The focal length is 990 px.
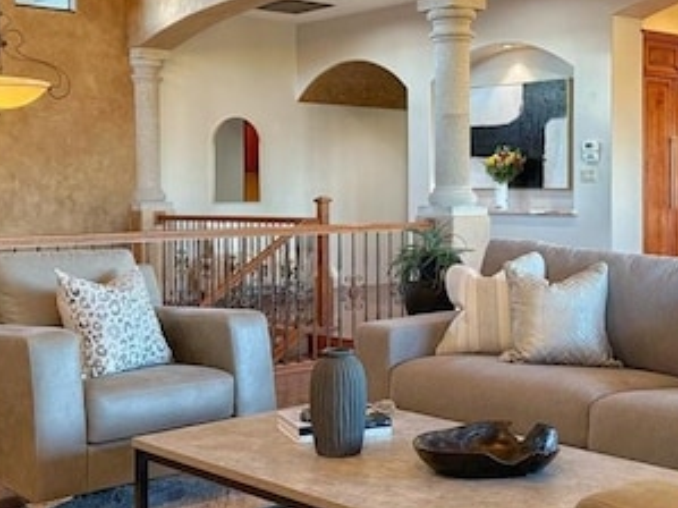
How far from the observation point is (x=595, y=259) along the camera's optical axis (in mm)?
4141

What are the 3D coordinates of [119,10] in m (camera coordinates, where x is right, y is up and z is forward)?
(-2.21, 2.47, 10.20)

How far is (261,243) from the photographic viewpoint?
990 cm

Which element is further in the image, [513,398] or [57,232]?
[57,232]

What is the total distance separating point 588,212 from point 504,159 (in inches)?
43.5

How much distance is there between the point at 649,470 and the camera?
250 centimetres

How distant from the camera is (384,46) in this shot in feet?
32.3

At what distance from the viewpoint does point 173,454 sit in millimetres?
2901

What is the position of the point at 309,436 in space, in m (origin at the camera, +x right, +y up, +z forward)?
(-0.08, -0.53, 2.94)

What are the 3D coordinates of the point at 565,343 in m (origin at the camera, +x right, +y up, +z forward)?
(0.89, -0.35, 3.85)

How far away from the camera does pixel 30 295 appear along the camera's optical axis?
4.04 metres

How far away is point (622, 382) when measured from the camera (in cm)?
357

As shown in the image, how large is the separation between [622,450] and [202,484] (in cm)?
167

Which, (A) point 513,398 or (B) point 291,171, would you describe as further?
(B) point 291,171

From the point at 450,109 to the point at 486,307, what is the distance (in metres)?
2.90

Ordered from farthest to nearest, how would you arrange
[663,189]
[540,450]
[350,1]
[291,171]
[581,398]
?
1. [291,171]
2. [350,1]
3. [663,189]
4. [581,398]
5. [540,450]

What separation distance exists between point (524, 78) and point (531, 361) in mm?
5259

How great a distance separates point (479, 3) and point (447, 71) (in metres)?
0.51

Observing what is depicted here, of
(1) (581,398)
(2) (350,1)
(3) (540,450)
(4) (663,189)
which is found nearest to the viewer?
(3) (540,450)

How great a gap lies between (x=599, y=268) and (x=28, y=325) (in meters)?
2.25

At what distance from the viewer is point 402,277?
6.26 meters

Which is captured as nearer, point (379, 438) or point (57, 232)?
point (379, 438)

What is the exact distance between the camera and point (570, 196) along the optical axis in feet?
27.1
